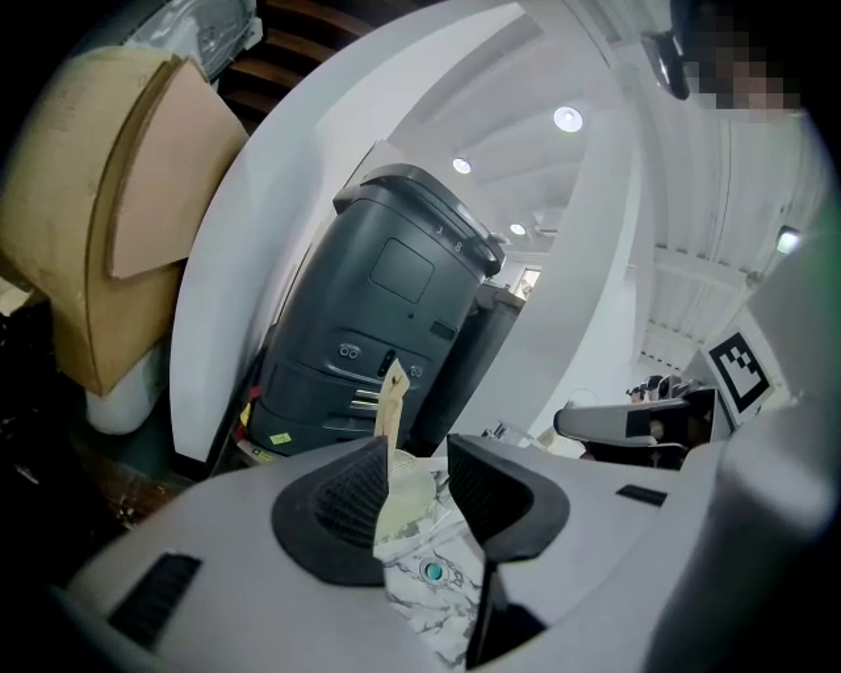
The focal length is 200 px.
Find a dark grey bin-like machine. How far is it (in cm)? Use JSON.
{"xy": [381, 316], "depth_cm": 50.7}
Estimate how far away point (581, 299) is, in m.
0.495
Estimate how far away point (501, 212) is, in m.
5.393
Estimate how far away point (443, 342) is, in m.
0.656
